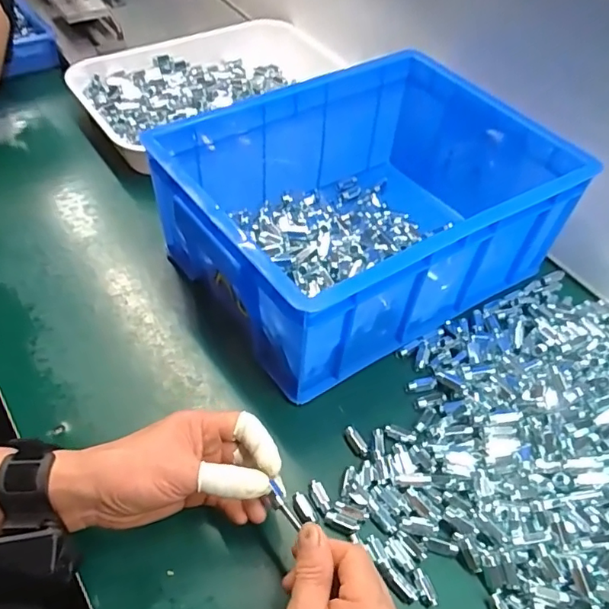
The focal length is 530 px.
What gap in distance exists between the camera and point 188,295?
1.844 ft

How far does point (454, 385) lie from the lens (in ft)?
1.56

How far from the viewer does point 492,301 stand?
0.56 meters

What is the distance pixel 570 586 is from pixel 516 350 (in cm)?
22.3

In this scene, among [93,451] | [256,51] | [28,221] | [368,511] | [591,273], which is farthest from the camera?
[256,51]

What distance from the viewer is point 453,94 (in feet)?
2.05

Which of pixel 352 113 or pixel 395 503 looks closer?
pixel 395 503

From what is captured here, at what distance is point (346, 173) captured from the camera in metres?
0.70

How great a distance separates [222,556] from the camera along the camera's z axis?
36.7cm

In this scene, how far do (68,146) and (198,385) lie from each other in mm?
452

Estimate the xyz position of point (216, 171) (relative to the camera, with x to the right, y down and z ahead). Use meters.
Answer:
(-0.092, -0.128, 0.580)

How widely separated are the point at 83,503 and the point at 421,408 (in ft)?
0.95

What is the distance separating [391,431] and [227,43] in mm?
657

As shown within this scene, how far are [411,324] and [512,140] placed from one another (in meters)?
0.23

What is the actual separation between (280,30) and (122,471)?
28.99 inches

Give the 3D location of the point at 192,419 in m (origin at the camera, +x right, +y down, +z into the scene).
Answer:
(-0.080, 0.083, 0.361)

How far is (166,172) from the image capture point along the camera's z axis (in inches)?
18.86

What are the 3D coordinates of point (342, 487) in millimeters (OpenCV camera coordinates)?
(30, 148, 402)

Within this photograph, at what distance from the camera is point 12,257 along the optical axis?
0.58 meters

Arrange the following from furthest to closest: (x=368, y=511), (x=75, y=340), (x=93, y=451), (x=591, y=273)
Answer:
(x=591, y=273), (x=75, y=340), (x=368, y=511), (x=93, y=451)

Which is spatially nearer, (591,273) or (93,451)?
(93,451)

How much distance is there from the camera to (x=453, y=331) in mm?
524

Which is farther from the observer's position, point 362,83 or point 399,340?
point 362,83
